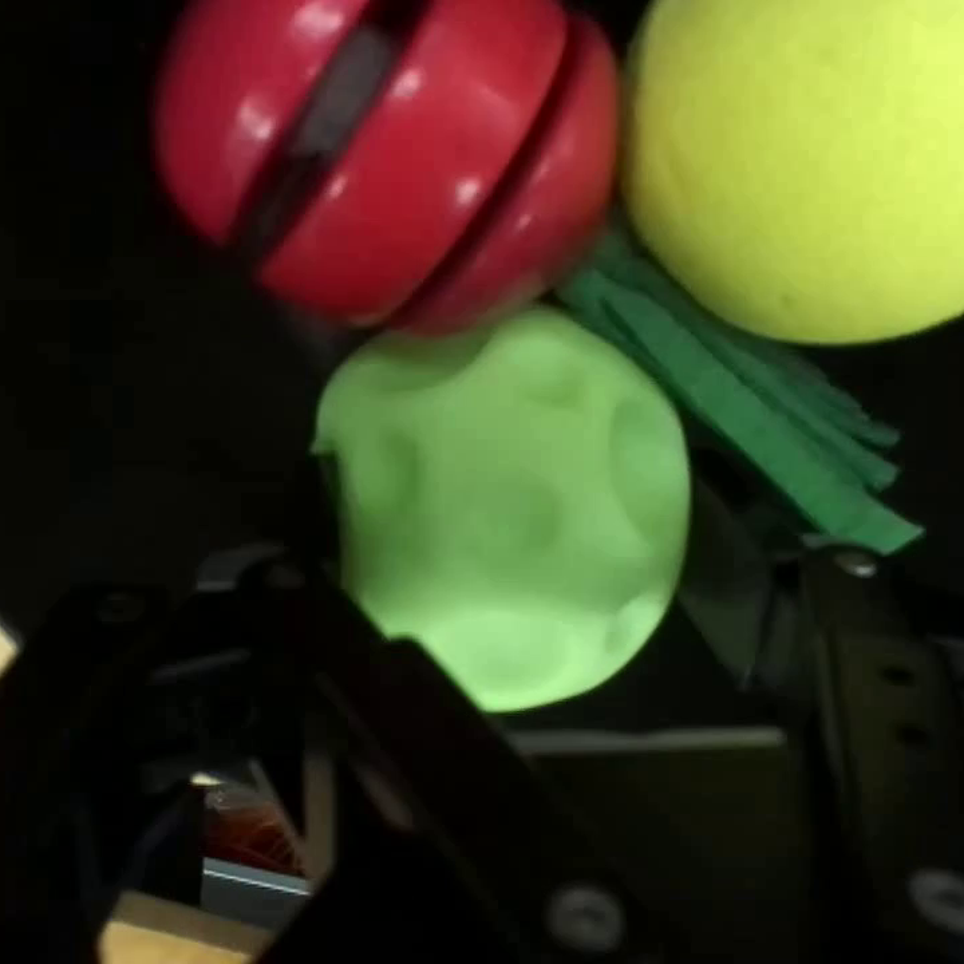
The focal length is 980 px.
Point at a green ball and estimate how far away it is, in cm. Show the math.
Position in the image: (497, 430)
Endpoints: (342, 542), (689, 477)
Size in pixels = sqrt((689 - 342)^2 + (542 - 477)^2) = 353 px
Actual size ≈ 5.1 cm
Distance = focal length * actual size / size in pixels = 980 * 5.1 / 353 = 14.2 cm
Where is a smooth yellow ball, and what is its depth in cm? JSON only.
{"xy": [813, 85], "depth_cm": 11.0}
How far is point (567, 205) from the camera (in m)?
0.126
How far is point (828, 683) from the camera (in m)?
0.093
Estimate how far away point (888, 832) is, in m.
0.075
